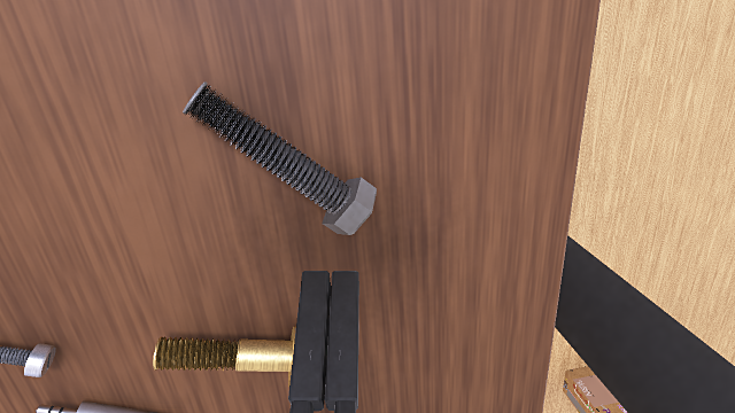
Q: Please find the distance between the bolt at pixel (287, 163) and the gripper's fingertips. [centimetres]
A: My estimate: 3.8 cm.
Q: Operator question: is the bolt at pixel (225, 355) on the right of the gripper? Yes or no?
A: no
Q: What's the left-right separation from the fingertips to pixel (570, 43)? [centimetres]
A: It's 8.1 cm right.
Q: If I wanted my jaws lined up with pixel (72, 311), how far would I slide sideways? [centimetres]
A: Maybe 9.8 cm left.
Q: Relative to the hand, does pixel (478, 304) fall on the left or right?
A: Right, no doubt.
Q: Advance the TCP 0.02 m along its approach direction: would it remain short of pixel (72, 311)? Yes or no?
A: no
